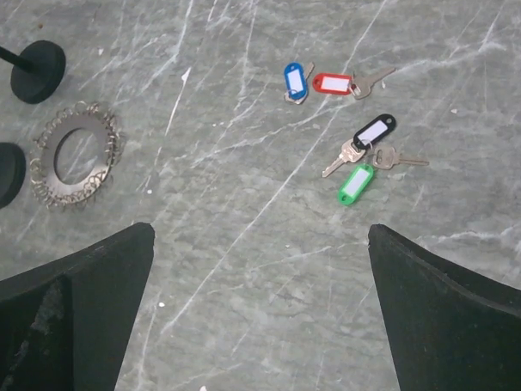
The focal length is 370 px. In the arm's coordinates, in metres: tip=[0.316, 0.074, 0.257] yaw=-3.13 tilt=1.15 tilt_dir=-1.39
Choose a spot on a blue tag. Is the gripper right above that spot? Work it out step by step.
Blue tag: at (295, 81)
Where the gripper would land: (359, 258)
Error right in the picture ≈ -0.062 m
Error up in the picture ≈ 0.206 m
Picture right, in the arm's axes = (cos(yaw), sin(yaw)) = (cos(-3.13), sin(-3.13)) = (-1.000, -0.012)
Picture up, in the arm's axes = (-sin(yaw), cos(yaw)) = (0.012, -1.000)
Move = error right × picture right + error up × picture up = -0.062 × (-1.000, -0.012) + 0.206 × (0.012, -1.000) = (0.064, -0.205) m
New position = tip + move = (0.316, 0.074) + (0.064, -0.205) = (0.380, -0.131) m
Distance to move = √(0.064² + (-0.205)²) = 0.215 m
Lined up (within 0.02 m)? 0.215 ≥ 0.02, so no
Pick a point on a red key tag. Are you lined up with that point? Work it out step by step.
Red key tag: at (331, 83)
Where the gripper would land: (359, 258)
Error right in the picture ≈ -0.019 m
Error up in the picture ≈ 0.194 m
Picture right, in the arm's axes = (cos(yaw), sin(yaw)) = (cos(-3.13), sin(-3.13)) = (-1.000, -0.012)
Picture up, in the arm's axes = (-sin(yaw), cos(yaw)) = (0.012, -1.000)
Move = error right × picture right + error up × picture up = -0.019 × (-1.000, -0.012) + 0.194 × (0.012, -1.000) = (0.021, -0.194) m
New position = tip + move = (0.316, 0.074) + (0.021, -0.194) = (0.337, -0.120) m
Distance to move = √(0.021² + (-0.194)²) = 0.195 m
Lined up (within 0.02 m)? 0.195 ≥ 0.02, so no
